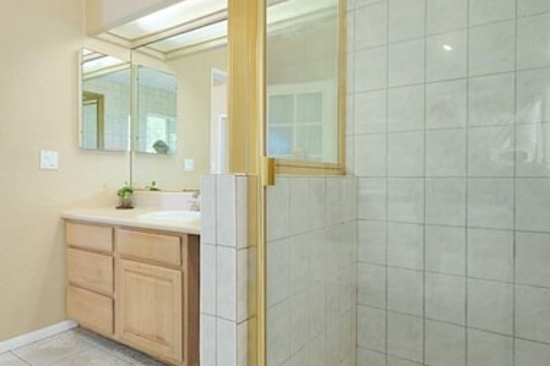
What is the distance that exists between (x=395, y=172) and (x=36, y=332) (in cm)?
219

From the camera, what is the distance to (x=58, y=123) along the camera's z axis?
2.24 metres

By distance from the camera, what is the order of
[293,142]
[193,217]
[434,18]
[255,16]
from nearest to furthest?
1. [255,16]
2. [293,142]
3. [434,18]
4. [193,217]

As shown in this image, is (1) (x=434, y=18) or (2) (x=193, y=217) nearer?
(1) (x=434, y=18)

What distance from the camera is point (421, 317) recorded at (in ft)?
6.04

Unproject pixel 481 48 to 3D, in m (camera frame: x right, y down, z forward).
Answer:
(0.83, -0.56, 1.69)

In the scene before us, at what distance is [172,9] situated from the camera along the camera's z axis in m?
2.33

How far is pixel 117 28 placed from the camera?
2.47m

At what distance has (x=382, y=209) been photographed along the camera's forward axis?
190cm

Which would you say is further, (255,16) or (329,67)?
(329,67)

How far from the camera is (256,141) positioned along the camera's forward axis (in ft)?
3.85

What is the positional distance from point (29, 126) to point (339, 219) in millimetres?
1849

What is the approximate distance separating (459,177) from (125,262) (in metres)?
1.64

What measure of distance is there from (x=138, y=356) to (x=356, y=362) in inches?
44.8

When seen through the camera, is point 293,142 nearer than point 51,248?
Yes

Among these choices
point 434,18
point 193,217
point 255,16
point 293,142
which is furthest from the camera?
point 193,217

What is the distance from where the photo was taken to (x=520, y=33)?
1629mm

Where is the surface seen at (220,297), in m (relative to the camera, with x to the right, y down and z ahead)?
(-0.18, 0.35, 1.16)

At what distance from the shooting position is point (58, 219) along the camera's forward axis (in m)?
2.23

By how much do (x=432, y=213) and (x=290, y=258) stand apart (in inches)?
31.5

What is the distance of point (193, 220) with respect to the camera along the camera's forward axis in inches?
76.0

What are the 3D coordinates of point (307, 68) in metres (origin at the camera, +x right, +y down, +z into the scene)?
(0.12, -0.48, 1.60)

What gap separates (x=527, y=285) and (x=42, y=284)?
2.44 m
